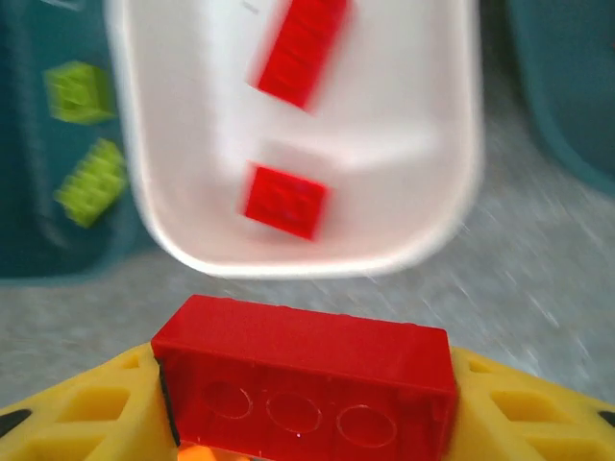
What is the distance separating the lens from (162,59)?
0.648ft

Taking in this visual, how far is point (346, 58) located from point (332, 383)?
0.19 metres

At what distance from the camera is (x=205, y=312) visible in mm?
84

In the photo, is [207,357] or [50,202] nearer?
[207,357]

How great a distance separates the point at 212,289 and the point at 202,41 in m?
0.16

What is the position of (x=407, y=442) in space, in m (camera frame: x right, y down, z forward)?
(0.018, 0.041, 0.070)

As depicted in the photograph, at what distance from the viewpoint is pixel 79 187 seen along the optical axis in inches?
10.75

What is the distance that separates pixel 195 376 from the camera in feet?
0.25

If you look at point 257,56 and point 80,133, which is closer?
point 257,56

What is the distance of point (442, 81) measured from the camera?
199 mm

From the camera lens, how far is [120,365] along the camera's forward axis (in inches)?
2.93

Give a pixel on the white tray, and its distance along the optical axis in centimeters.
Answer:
(288, 261), 18.9 centimeters

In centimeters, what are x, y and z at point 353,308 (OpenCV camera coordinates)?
(2.6, 5.0, 23.1)

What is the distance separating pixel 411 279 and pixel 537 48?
5.35 inches

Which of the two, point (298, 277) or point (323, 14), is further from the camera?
point (298, 277)

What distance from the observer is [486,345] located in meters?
0.21

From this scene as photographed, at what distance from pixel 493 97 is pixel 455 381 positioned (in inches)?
6.80

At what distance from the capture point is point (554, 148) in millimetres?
133

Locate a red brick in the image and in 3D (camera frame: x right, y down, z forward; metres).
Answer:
(303, 370), at (-0.002, 0.026, 0.068)
